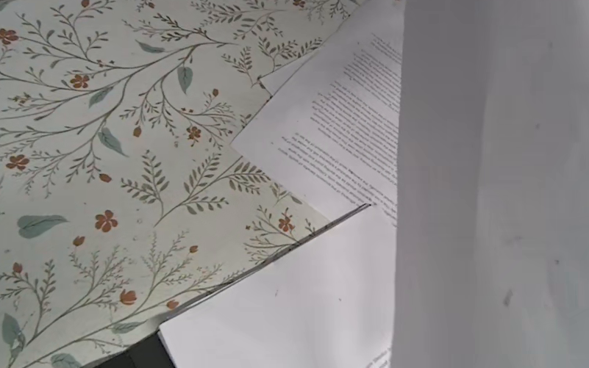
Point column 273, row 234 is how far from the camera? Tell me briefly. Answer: Maybe 41.6 centimetres.
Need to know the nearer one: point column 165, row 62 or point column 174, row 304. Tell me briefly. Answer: Going with point column 174, row 304.
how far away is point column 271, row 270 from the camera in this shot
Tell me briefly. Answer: Close to 39.1 centimetres.
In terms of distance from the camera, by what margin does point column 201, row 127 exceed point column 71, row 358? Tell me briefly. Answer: Point column 201, row 127 is farther by 12.0 centimetres.
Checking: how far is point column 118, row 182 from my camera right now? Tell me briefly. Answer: 40.4 centimetres.
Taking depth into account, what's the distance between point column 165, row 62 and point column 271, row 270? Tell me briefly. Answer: Roughly 22.1 centimetres.
